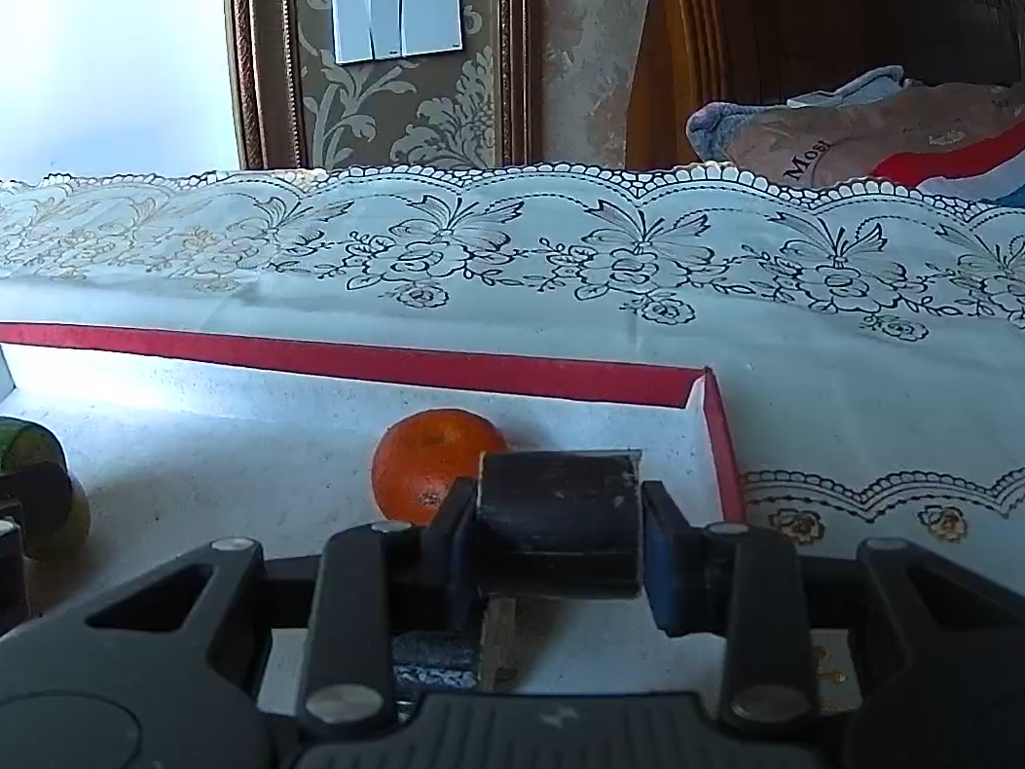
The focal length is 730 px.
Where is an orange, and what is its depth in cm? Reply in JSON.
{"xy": [435, 447], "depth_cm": 20.5}
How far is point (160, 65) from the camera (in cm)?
72.3
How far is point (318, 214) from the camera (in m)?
0.476
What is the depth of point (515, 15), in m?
0.940
